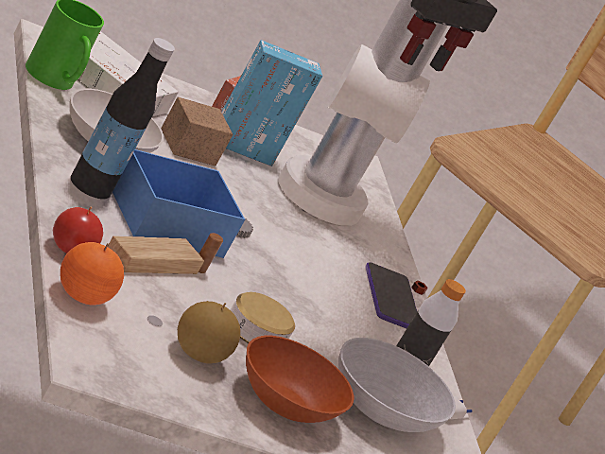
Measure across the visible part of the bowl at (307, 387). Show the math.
True size ≈ 14.1 cm
Opposite edges: (246, 357), (348, 408)
Apparent size = √((348 − 246)² + (408 − 357)²) = 114 px
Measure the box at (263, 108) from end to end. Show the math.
True size ≈ 17.2 cm
Opposite edges: (239, 153), (294, 52)
Apparent size = √((294 − 239)² + (153 − 52)²) = 115 px
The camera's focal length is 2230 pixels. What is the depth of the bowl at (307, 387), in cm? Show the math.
Depth = focal length × true size ÷ apparent size = 2230 × 14.1 ÷ 114 = 275.8 cm
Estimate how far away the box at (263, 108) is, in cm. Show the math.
Depth = focal length × true size ÷ apparent size = 2230 × 17.2 ÷ 115 = 333.5 cm
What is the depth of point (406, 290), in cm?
318.4
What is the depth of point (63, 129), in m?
3.109
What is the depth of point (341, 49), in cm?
570.1
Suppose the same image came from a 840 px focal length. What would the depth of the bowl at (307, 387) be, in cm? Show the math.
Depth = focal length × true size ÷ apparent size = 840 × 14.1 ÷ 114 = 103.9 cm
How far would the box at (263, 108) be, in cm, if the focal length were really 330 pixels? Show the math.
Depth = focal length × true size ÷ apparent size = 330 × 17.2 ÷ 115 = 49.4 cm
